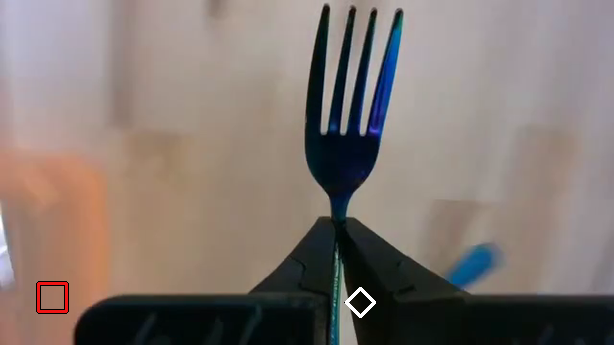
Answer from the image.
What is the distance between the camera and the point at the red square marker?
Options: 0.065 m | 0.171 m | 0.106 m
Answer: 0.171 m
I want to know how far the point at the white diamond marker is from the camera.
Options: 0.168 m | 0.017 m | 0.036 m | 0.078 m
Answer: 0.078 m
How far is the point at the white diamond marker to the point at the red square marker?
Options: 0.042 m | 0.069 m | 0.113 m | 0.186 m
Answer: 0.186 m
